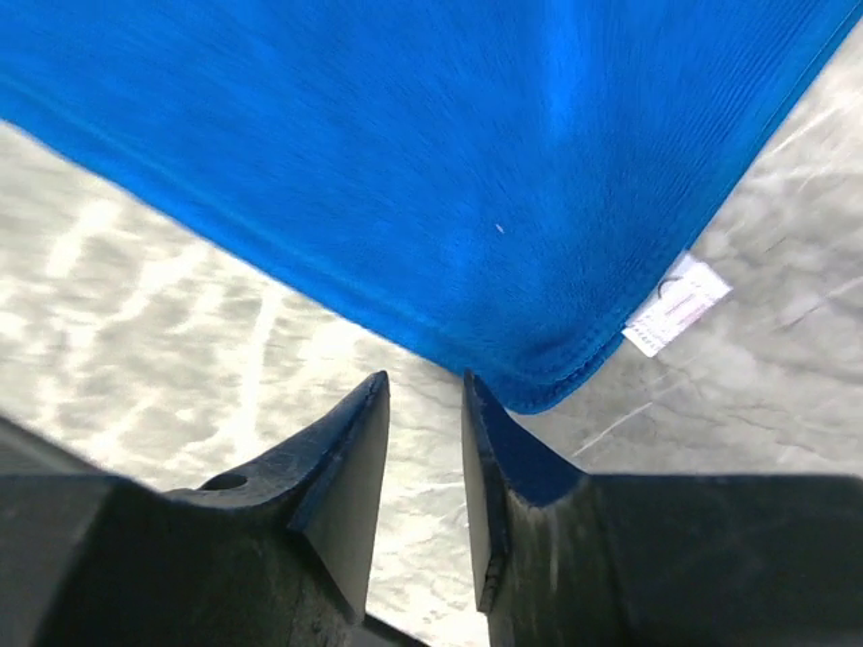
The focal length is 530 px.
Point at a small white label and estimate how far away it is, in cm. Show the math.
Location: (691, 289)
Edge pixels: (635, 344), (709, 270)
Size in pixels = sqrt((709 - 635)^2 + (344 - 270)^2) = 105 px
Real size: about 2.8 cm
Distance from the camera = focal length * real size / size in pixels = 530 * 2.8 / 105 = 14.1 cm
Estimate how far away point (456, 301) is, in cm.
15.7
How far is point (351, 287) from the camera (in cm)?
16.3
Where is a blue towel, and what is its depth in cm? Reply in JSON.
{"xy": [478, 175], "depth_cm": 14.0}
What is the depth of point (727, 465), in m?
0.161
